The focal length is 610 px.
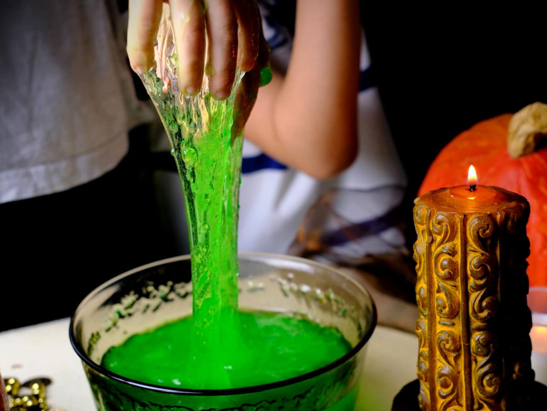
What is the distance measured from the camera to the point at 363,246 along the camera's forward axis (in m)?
1.17

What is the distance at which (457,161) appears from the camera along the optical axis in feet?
2.77

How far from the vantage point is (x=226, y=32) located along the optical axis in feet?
1.40

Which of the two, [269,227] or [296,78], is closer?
[296,78]

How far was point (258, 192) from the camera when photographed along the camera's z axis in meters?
1.29

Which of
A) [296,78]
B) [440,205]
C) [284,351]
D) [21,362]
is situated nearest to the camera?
[440,205]

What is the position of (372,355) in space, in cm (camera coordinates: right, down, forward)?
(12, 17, 70)

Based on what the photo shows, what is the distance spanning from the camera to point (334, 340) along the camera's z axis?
644 mm

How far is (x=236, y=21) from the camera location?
43 centimetres

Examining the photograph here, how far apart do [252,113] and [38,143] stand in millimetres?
383

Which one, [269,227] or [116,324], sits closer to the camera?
[116,324]

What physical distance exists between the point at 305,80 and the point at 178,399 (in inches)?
25.6

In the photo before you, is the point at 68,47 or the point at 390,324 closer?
the point at 390,324

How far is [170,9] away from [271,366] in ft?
1.10

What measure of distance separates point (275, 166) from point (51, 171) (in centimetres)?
44

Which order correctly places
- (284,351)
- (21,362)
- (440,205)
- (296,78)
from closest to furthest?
(440,205)
(284,351)
(21,362)
(296,78)

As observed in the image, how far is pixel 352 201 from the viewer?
1254 millimetres

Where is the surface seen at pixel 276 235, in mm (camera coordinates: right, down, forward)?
(6, 64, 1288)

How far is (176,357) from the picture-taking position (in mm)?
607

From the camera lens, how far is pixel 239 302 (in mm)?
723

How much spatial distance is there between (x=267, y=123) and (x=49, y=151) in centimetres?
39

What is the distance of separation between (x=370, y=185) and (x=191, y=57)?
90 centimetres

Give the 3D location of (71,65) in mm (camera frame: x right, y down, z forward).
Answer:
(-355, -245, 1077)
